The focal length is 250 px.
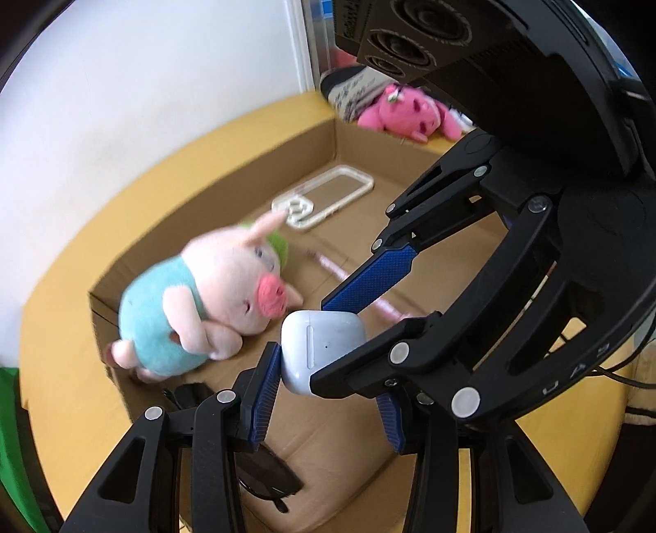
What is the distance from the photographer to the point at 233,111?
2.191 ft

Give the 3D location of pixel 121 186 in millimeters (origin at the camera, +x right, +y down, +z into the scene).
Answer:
(-603, -286, 524)

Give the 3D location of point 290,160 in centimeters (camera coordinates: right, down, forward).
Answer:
(-5.2, -18.4, 34.7)

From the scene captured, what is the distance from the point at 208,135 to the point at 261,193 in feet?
1.692

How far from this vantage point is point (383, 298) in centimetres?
25.5

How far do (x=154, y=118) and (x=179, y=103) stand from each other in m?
0.089

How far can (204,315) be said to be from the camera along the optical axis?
0.185m

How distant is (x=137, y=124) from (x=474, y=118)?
80.1 centimetres

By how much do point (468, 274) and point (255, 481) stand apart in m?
0.302

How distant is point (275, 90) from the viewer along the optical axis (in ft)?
2.380

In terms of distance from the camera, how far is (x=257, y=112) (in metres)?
0.690

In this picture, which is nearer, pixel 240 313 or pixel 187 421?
pixel 187 421

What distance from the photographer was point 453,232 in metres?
0.108

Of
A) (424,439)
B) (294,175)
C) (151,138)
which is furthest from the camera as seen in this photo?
(151,138)

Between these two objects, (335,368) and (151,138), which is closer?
(335,368)

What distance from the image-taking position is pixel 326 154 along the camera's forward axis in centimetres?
39.0

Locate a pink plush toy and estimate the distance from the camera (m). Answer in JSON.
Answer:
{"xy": [410, 115], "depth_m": 0.403}

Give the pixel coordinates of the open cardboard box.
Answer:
(230, 164)

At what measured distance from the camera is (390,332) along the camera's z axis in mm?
78
